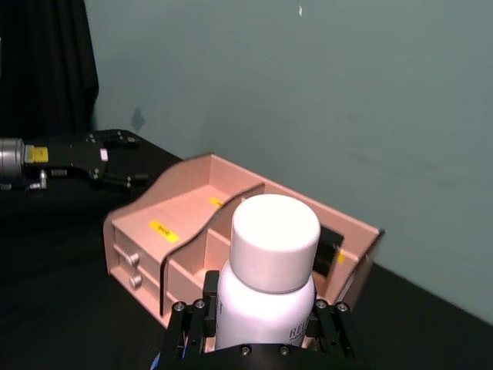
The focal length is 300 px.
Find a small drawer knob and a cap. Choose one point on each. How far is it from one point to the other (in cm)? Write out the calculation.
Small drawer knob: pixel (135, 281), depth: about 37.3 cm
Cap: pixel (276, 229), depth: about 11.3 cm
Difference in the image plane: about 17.9 cm
Depth difference = 37.3 - 11.3 = 26.0 cm
Straight-line distance = sqrt(difference in the image plane^2 + depth difference^2) = sqrt(17.9^2 + 26.0^2) = 31.6 cm
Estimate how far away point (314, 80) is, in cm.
51.0
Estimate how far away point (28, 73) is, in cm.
91.8
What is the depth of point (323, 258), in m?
0.301
